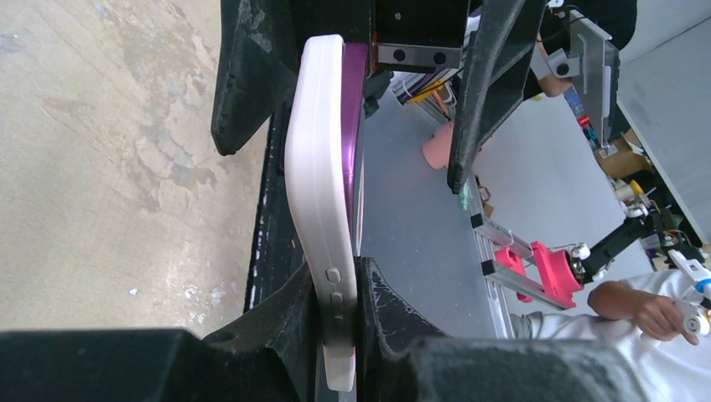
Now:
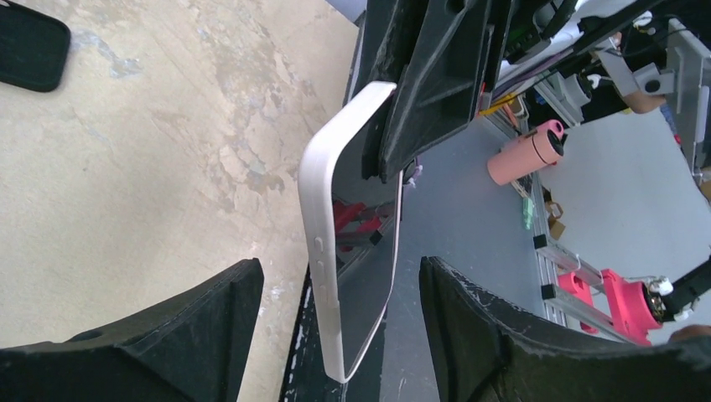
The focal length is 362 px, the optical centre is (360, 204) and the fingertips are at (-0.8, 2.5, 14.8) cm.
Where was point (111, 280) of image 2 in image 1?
[2, 304]
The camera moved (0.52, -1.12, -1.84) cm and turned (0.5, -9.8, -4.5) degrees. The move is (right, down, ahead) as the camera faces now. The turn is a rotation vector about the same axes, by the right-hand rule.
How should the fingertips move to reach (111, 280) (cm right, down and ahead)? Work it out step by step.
Match in image 1: (2, 304)
Lens distortion: small
Without the rotation = (2, 304) rotated by (-0.5, 9.8, 4.5) degrees = (102, 271)
Shift in x = 102 - 111 = -9 px, too small to triangulate
Depth ≈ 28.3 cm
Right of the camera ≈ -19.8 cm
Down from the camera ≈ 6.1 cm
From the fingertips = (right, down, depth) - fingertips = (-19.8, 6.1, 28.3) - (-0.8, 2.5, 14.8) = (-19.0, 3.6, 13.5) cm
Between the fingers? no
